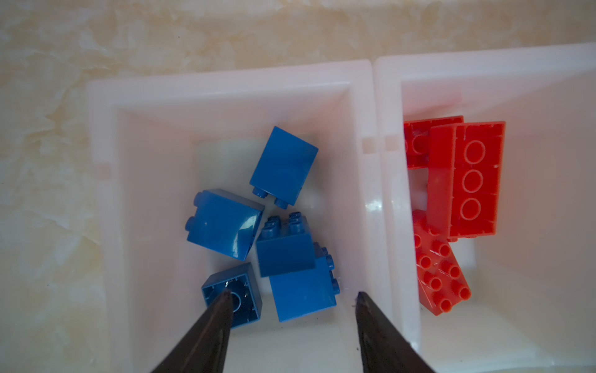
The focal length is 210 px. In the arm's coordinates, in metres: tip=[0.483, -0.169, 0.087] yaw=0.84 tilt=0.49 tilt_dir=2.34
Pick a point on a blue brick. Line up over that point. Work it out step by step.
Blue brick: pixel (305, 290)
Where the gripper would land: (290, 274)
Offset right in the picture ~ 0.010 m
Offset up in the picture ~ -0.013 m
Picture right, in the arm's axes = (cos(yaw), sin(yaw)) = (cos(0.84), sin(0.84)) = (0.667, 0.745)
Picture up, in the arm's axes = (-sin(yaw), cos(yaw)) = (-0.745, 0.667)
Move = offset right * picture right + offset up * picture up = 0.010 * (0.667, 0.745) + (-0.013) * (-0.745, 0.667) = (0.016, -0.001) m
Goal = tip + move = (0.483, -0.169) + (0.016, -0.001) = (0.499, -0.170) m
Distance to move = sqrt(0.016**2 + (-0.001)**2) = 0.016 m
Lined up to begin with (within 0.02 m)? 0.016 < 0.02, so yes
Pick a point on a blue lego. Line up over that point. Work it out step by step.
Blue lego: pixel (284, 165)
Where the gripper would land: (290, 274)
Offset right in the picture ~ -0.004 m
Offset up in the picture ~ 0.063 m
Picture right, in the arm's axes = (cos(yaw), sin(yaw)) = (cos(0.84), sin(0.84)) = (0.667, 0.745)
Picture up, in the arm's axes = (-sin(yaw), cos(yaw)) = (-0.745, 0.667)
Move = offset right * picture right + offset up * picture up = -0.004 * (0.667, 0.745) + 0.063 * (-0.745, 0.667) = (-0.050, 0.039) m
Goal = tip + move = (0.483, -0.169) + (-0.050, 0.039) = (0.433, -0.130) m
Distance to move = sqrt((-0.050)**2 + 0.039**2) = 0.063 m
Lined up to begin with (within 0.02 m)? 0.063 >= 0.02, so no
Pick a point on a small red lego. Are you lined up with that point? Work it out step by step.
Small red lego: pixel (444, 289)
Where the gripper would land: (290, 274)
Offset right in the picture ~ 0.112 m
Offset up in the picture ~ -0.020 m
Picture right, in the arm's axes = (cos(yaw), sin(yaw)) = (cos(0.84), sin(0.84)) = (0.667, 0.745)
Picture up, in the arm's axes = (-sin(yaw), cos(yaw)) = (-0.745, 0.667)
Move = offset right * picture right + offset up * picture up = 0.112 * (0.667, 0.745) + (-0.020) * (-0.745, 0.667) = (0.090, 0.070) m
Goal = tip + move = (0.483, -0.169) + (0.090, 0.070) = (0.573, -0.099) m
Distance to move = sqrt(0.090**2 + 0.070**2) = 0.114 m
Lined up (within 0.02 m)? 0.114 >= 0.02, so no
